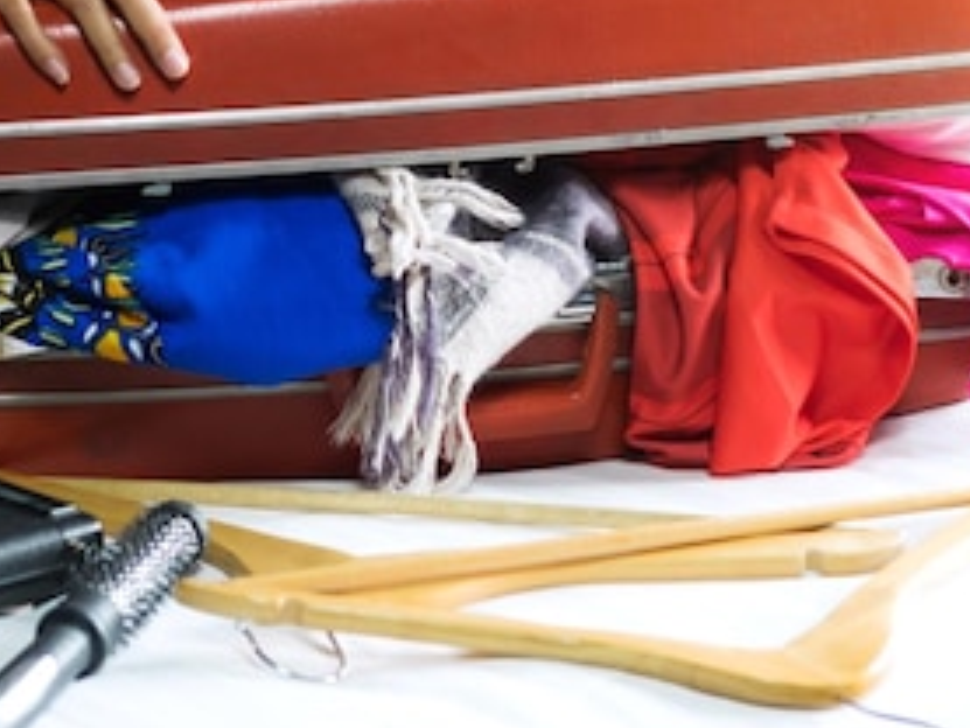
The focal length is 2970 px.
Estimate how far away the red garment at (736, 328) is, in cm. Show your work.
Opposite edges: (754, 144), (754, 474)
True size ≈ 16.5 cm
Size in pixels = 474 − 144 = 330 px
Depth = focal length × true size ÷ size in pixels = 2970 × 16.5 ÷ 330 = 148.5 cm
